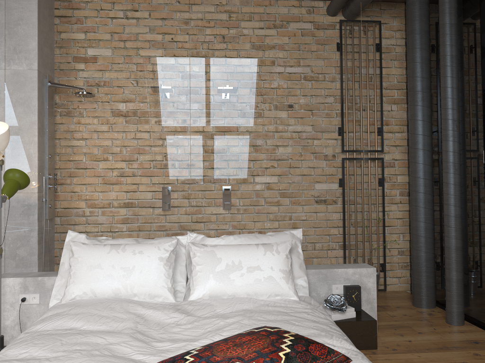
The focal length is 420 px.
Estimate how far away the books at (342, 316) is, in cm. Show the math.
Endpoints: (331, 317), (355, 313)
True span ~ 17.4 cm
Span in pixels = sqrt((355 - 331)**2 + (317 - 313)**2) = 24 px
Distance from the camera = focal length * true span / span in pixels = 420 * 17.4 / 24 = 304.5 cm
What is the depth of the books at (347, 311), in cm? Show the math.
Endpoints: (324, 310), (355, 311)
True span ~ 21.9 cm
Span in pixels = sqrt((355 - 324)**2 + (311 - 310)**2) = 31 px
Distance from the camera = focal length * true span / span in pixels = 420 * 21.9 / 31 = 296.7 cm
